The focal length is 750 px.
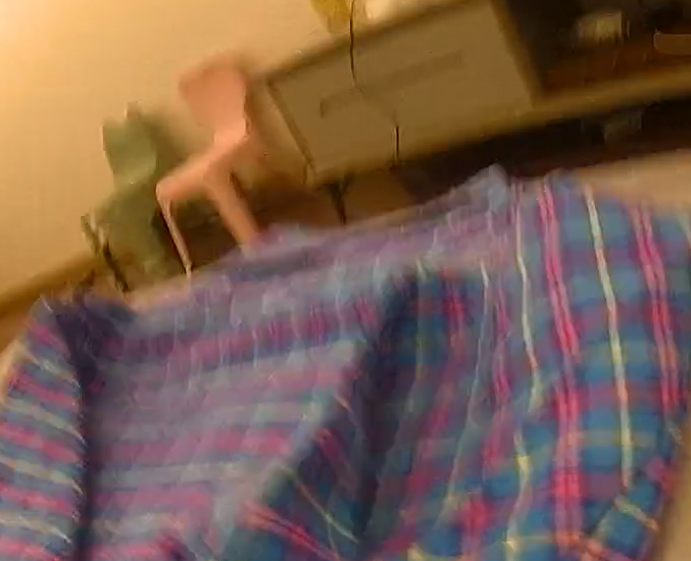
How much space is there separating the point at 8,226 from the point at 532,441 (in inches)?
140.38

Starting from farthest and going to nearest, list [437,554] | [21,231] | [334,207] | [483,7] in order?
[21,231] > [334,207] > [483,7] > [437,554]

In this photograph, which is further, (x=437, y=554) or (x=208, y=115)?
(x=208, y=115)

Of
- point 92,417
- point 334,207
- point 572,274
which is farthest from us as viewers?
point 334,207

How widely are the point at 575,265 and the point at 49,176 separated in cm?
306.6

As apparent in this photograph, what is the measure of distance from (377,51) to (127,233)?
3.900ft

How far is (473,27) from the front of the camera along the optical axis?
144.9 cm

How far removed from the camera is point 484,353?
0.869ft

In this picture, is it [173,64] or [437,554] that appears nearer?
[437,554]

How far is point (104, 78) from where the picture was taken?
8.267 ft

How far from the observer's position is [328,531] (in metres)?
0.208

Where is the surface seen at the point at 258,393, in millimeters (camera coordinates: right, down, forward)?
(-39, 49, 341)

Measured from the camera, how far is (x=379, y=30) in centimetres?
155.2

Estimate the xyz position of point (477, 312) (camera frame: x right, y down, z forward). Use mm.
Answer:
(49, 12, 281)

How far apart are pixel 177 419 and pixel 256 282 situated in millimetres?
106

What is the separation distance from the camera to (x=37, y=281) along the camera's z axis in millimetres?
3467

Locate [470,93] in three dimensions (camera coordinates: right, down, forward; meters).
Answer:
(0.240, -0.389, 1.534)

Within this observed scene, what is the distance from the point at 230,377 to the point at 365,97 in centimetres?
137.0

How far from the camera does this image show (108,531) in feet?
1.024

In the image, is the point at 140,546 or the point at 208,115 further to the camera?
the point at 208,115

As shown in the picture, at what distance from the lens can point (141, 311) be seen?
1.593ft

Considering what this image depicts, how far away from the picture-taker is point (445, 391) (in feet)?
0.855

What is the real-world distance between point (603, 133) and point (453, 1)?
44.9 centimetres
